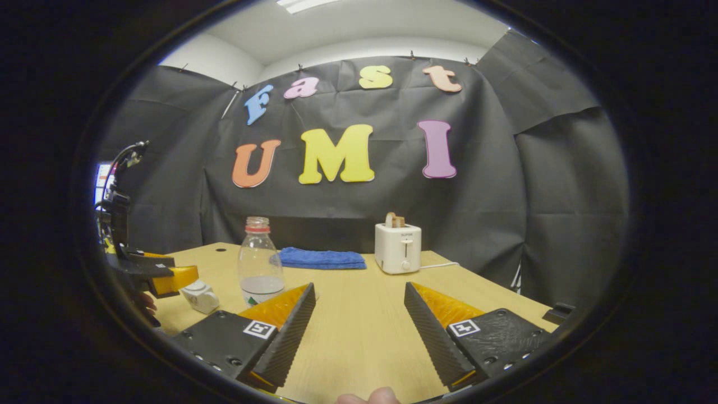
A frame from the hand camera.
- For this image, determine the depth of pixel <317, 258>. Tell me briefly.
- Roughly 67.6 centimetres from the viewpoint.
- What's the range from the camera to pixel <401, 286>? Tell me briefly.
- Close to 45.7 centimetres.
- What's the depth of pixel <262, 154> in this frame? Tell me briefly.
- 90.3 centimetres, roughly.
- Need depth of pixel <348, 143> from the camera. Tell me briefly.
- Somewhere near 82.6 centimetres.
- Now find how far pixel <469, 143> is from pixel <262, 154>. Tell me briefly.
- 112.5 centimetres or so.
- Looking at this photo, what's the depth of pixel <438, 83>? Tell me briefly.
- Maybe 76.5 centimetres.
